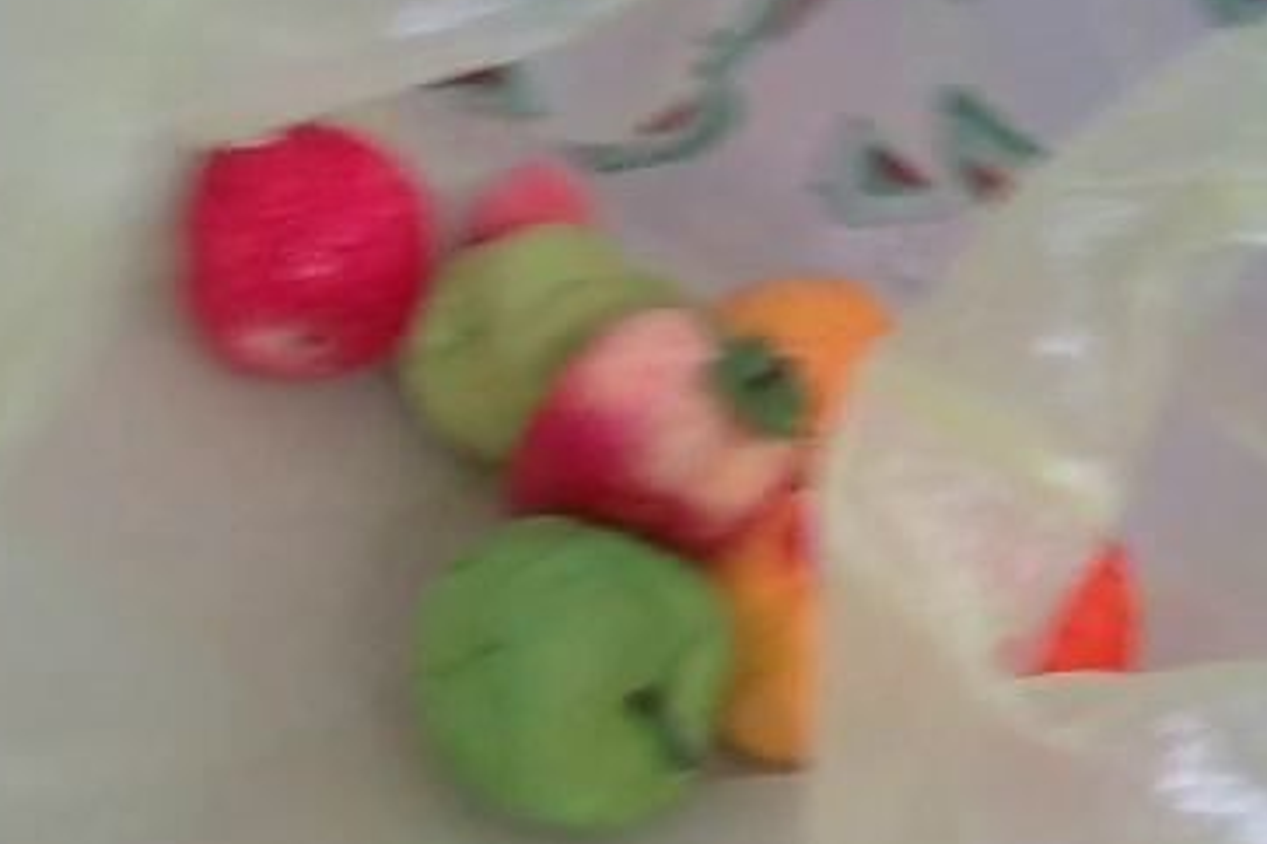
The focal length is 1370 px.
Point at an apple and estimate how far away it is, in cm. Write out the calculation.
Location: (568, 653)
Edge pixels: (416, 633), (712, 718)
Size in pixels = sqrt((712 - 416)^2 + (718 - 633)^2) = 308 px
Physical size ≈ 6.8 cm
Distance from the camera = focal length * physical size / size in pixels = 1370 * 6.8 / 308 = 30.2 cm
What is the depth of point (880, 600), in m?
0.215
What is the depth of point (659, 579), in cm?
29.7
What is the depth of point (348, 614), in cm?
34.0
